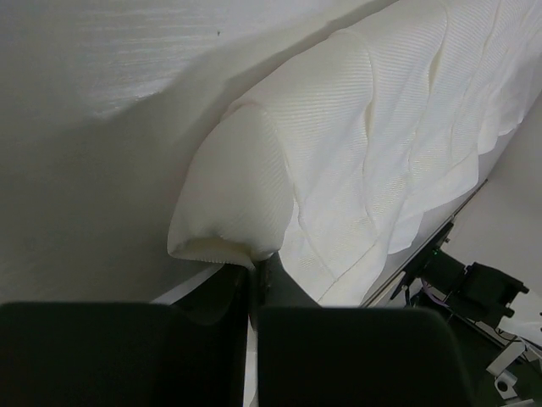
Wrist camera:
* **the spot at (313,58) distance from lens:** 12.0 cm
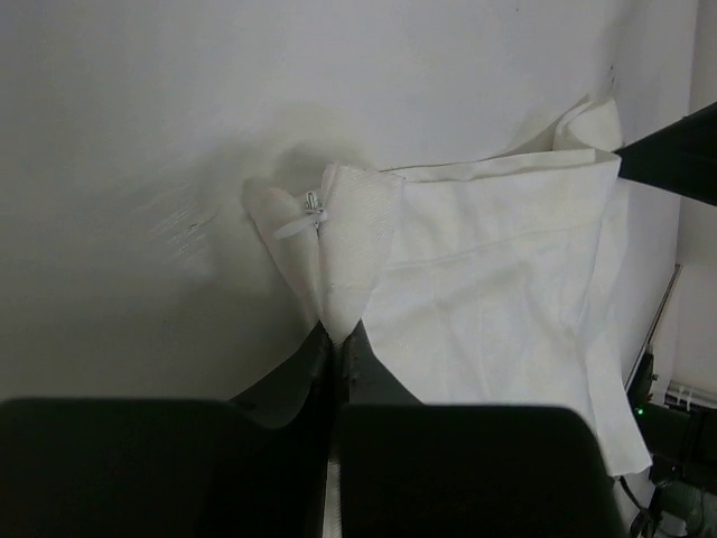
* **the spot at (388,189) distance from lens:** 14.3 cm
